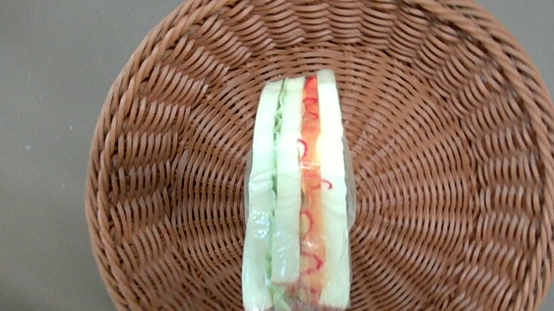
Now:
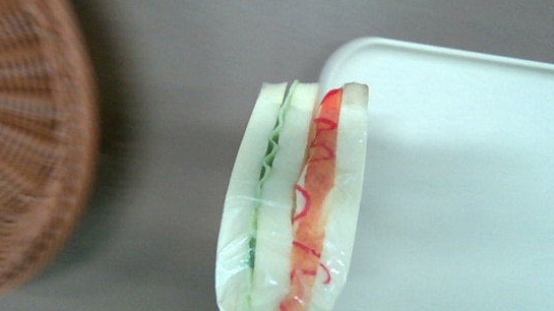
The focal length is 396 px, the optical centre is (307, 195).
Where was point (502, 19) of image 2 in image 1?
out of view
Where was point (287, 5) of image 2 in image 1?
out of view
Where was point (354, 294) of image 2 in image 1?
out of view
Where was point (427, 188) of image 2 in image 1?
out of view
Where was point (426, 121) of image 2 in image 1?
out of view
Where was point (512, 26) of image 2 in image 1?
out of view
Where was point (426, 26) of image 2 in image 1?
out of view
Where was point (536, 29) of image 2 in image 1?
out of view
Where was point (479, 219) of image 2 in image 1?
out of view
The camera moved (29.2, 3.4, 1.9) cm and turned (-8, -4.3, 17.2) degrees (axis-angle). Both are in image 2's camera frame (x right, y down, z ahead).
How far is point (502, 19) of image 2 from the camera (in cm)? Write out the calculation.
In image 1: out of view, so can't triangulate
Depth by eye ~ 25.3 cm
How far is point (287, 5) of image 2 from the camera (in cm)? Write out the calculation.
In image 1: out of view, so can't triangulate
Depth by eye ~ 25.2 cm
